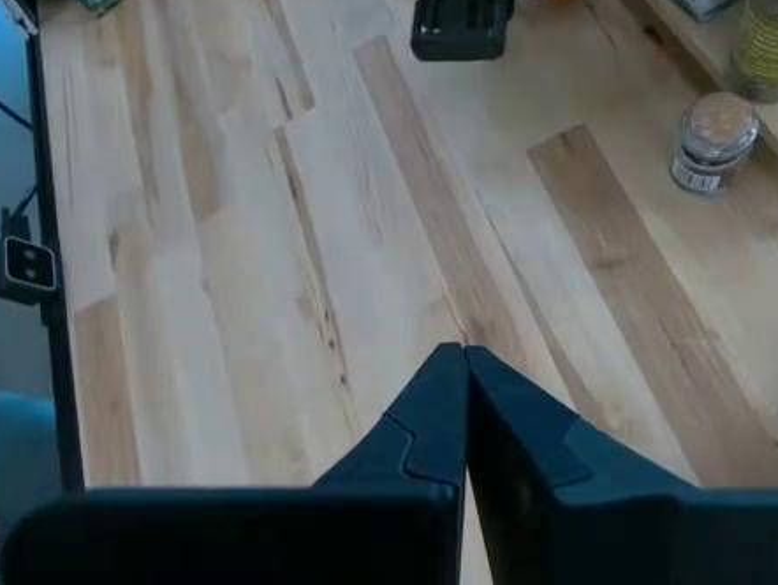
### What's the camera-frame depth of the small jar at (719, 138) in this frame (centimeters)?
approximately 30.4 cm

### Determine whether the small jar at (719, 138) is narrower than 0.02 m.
no

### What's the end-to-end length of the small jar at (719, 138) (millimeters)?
approximately 62 mm

